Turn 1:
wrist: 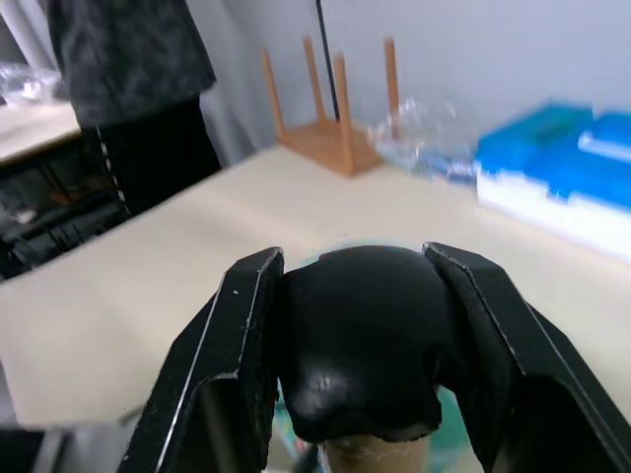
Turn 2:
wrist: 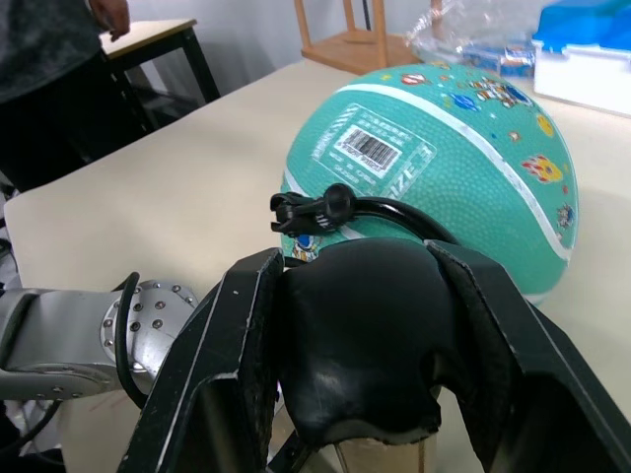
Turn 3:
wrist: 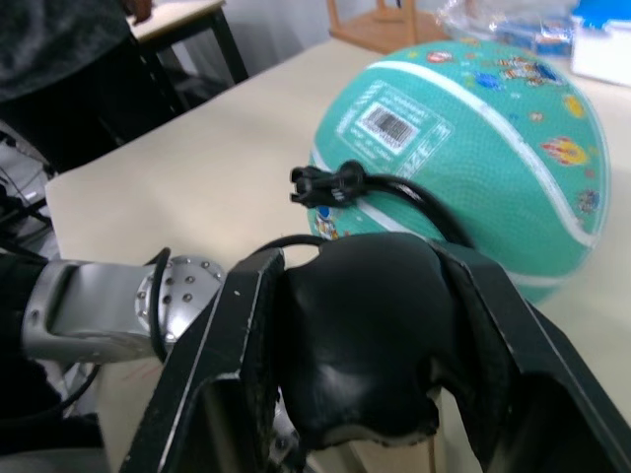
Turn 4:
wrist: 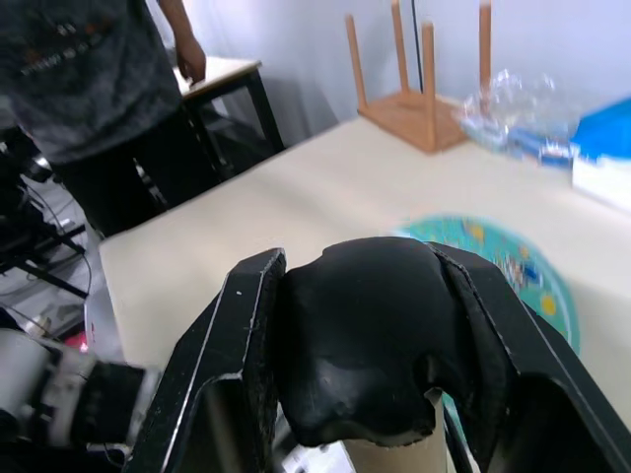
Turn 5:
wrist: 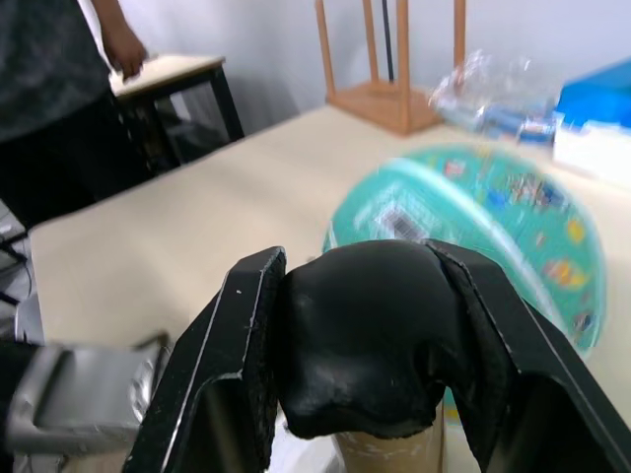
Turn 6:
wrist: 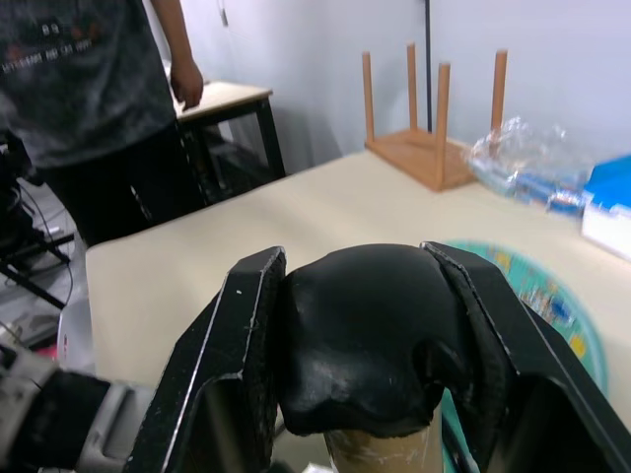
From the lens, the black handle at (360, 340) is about 6.5 cm away.
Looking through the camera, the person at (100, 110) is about 82.5 cm away.
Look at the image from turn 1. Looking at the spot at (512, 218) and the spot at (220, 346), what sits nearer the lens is the spot at (220, 346).
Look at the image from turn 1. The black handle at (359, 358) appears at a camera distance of 6.4 cm.
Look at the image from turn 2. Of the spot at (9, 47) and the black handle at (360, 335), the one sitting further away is the spot at (9, 47).
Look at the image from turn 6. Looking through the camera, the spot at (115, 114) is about 83.9 cm away.
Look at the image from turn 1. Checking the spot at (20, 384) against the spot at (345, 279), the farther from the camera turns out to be the spot at (20, 384).
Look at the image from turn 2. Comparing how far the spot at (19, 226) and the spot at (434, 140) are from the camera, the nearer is the spot at (434, 140).
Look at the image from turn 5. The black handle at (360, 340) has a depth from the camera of 6.5 cm.
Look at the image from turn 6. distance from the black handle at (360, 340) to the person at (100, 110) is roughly 94.1 cm
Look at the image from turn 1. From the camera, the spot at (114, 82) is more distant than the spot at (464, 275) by 79.5 cm.
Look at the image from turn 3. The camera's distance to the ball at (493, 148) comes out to 17.1 cm.
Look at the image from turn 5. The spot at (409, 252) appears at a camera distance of 8.1 cm.
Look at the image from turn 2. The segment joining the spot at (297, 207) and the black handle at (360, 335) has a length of 11.1 cm.
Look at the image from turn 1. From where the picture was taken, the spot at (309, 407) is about 6.4 cm away.
